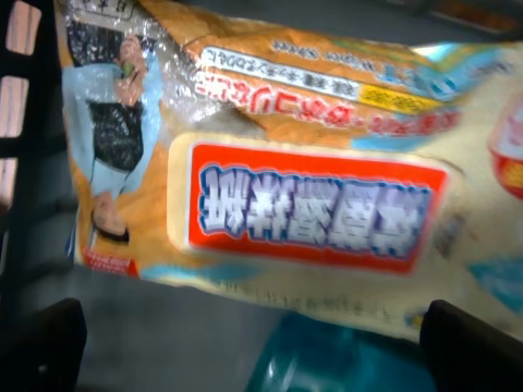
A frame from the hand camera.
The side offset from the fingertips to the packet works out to 3.1 centimetres right.
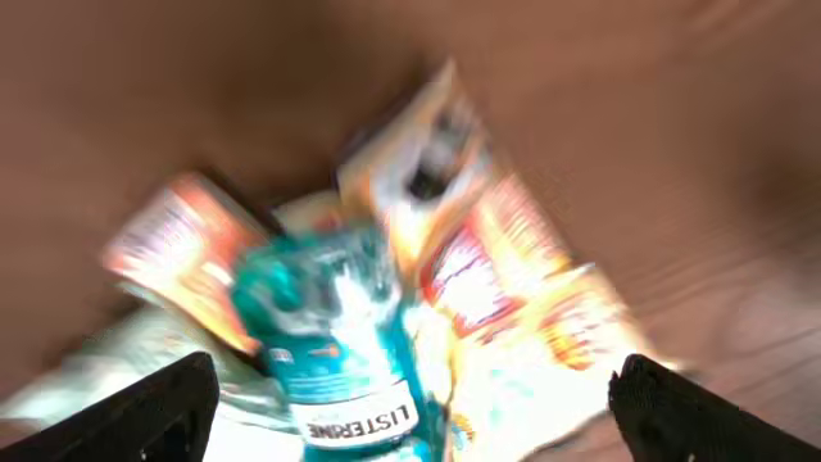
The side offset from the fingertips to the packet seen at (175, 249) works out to 9.4 centimetres left.
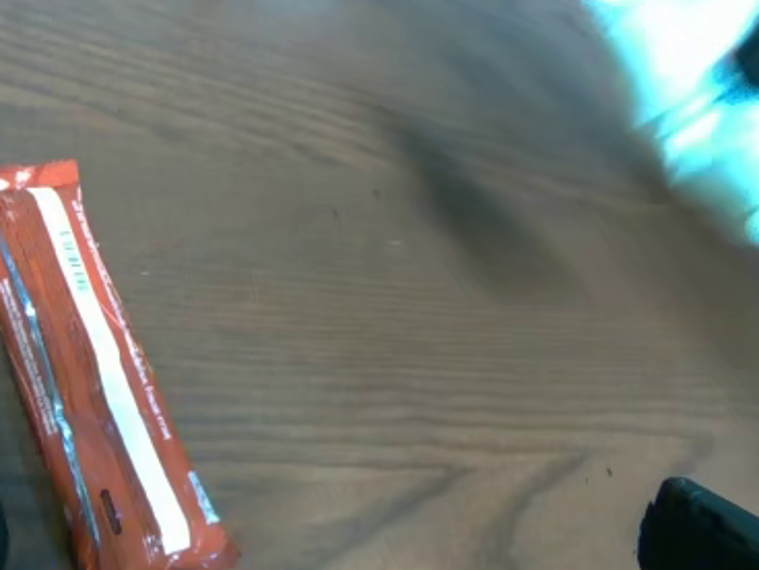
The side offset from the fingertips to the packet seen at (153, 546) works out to 5.1 centimetres left.
